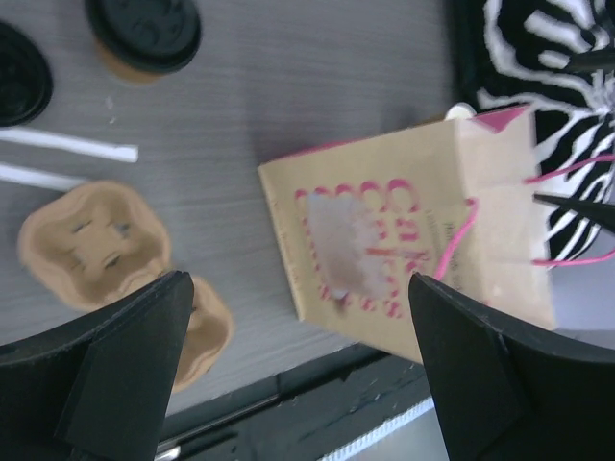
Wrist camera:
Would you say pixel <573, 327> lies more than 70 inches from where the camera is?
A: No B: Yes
A: No
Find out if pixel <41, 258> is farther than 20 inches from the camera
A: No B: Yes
A: No
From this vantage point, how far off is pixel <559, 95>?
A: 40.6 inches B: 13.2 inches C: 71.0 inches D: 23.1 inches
D: 23.1 inches
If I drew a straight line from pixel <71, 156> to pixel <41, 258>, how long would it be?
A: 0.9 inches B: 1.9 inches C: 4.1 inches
C: 4.1 inches
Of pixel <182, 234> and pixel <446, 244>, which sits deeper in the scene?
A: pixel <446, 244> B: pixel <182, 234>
B: pixel <182, 234>
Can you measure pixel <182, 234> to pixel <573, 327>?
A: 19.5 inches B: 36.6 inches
B: 36.6 inches
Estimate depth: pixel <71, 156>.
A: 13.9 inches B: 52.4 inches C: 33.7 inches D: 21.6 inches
A: 13.9 inches
